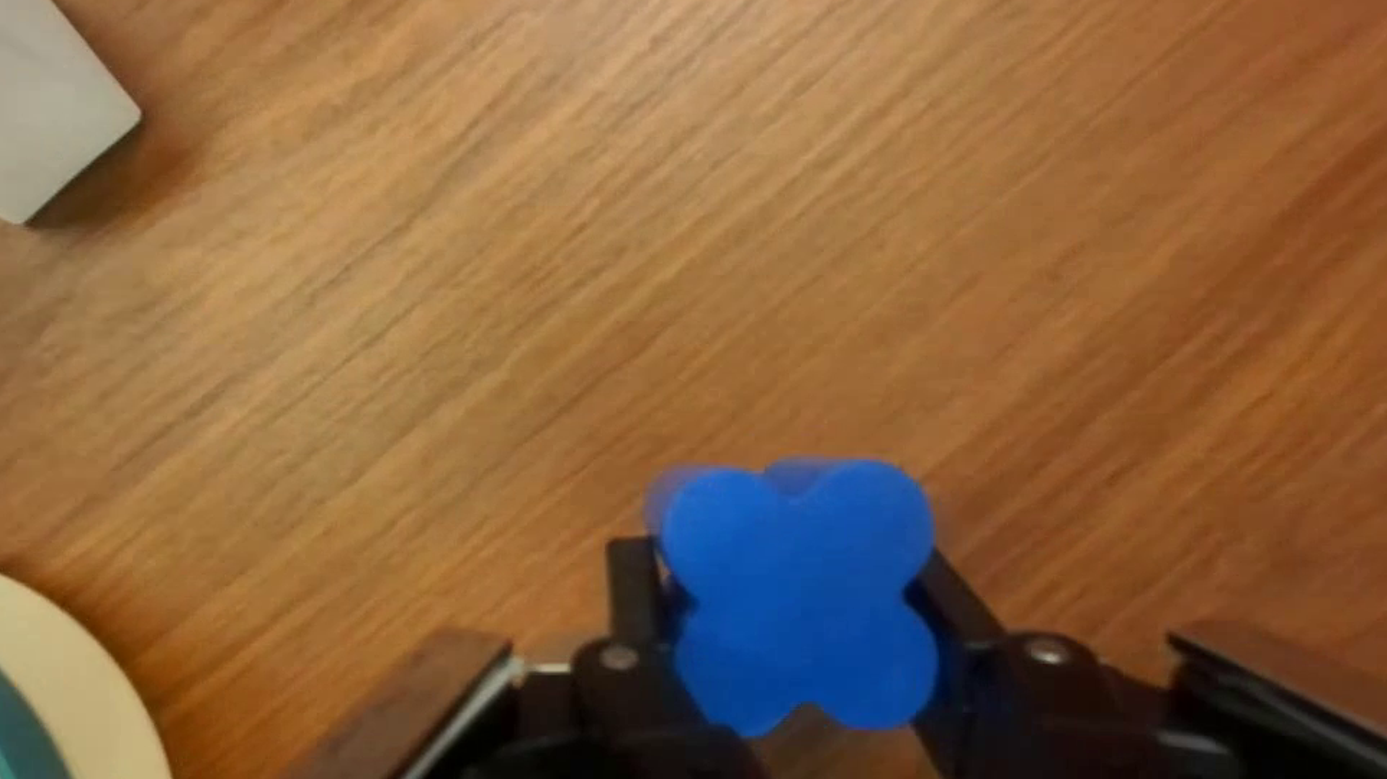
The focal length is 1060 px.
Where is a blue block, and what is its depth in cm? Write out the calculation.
Location: (801, 602)
Edges: (790, 459), (810, 705)
Apparent span = sqrt((810 - 790)^2 + (705 - 459)^2) = 247 px
True span ≈ 3.6 cm
Distance from the camera = focal length * true span / apparent span = 1060 * 3.6 / 247 = 15.4 cm
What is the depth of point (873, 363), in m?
0.206
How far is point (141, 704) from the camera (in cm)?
21.3
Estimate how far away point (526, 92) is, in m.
0.208
